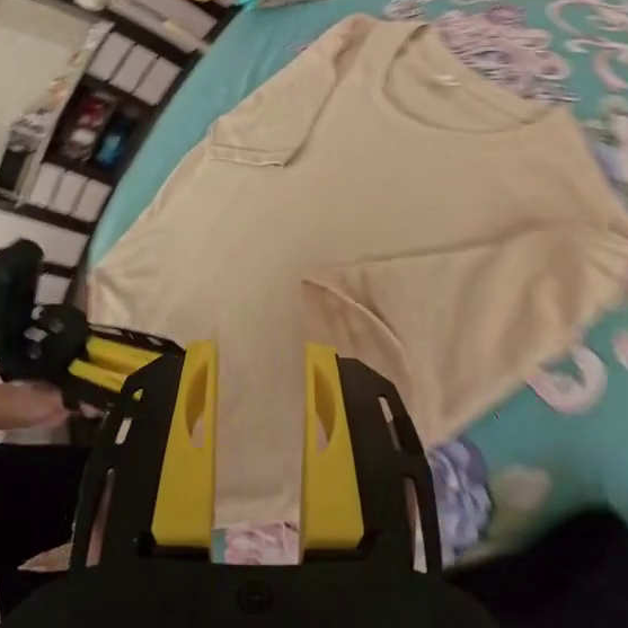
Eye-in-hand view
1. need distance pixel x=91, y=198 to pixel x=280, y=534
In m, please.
3.146 m.
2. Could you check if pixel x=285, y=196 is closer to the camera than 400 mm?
Yep.
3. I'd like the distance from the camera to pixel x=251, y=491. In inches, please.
11.0 in.
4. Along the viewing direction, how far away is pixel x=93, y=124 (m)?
2.053 m.
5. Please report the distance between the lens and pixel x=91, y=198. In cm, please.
234.0 cm.
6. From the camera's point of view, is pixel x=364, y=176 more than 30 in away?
Nope.
